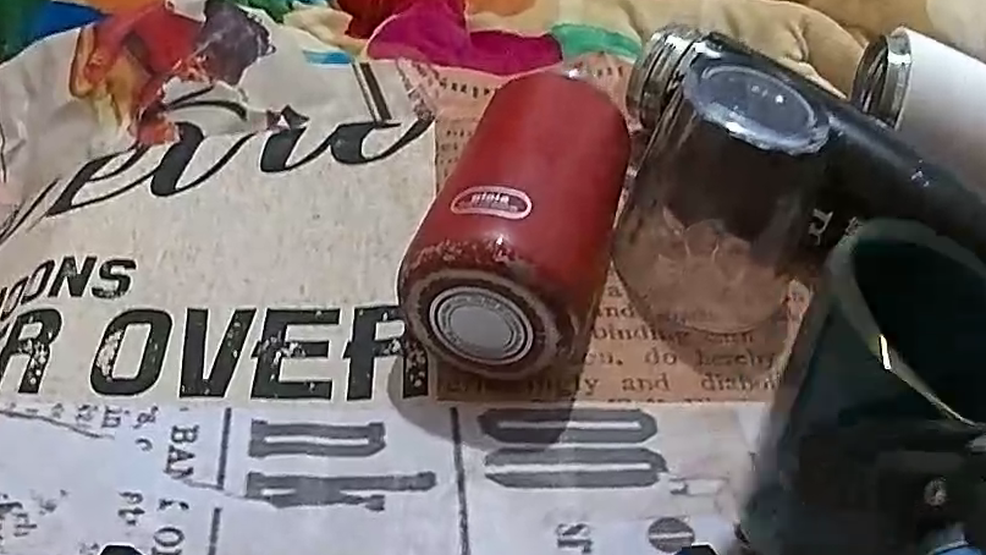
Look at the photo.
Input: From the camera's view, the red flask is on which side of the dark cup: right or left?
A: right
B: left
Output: B
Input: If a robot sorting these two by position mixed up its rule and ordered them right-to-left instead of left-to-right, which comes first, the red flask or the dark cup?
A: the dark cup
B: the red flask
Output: A
